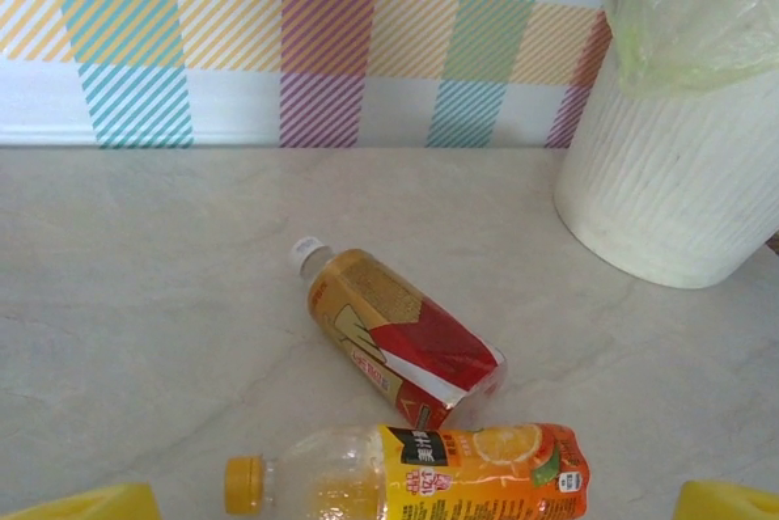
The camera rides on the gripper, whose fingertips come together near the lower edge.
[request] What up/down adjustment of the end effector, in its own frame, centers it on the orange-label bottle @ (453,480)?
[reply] Down by 12.9 cm.
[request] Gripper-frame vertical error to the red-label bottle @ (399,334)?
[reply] Down by 8.4 cm.
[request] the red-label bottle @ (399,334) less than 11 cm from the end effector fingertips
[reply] No.
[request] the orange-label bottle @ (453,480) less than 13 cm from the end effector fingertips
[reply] No.
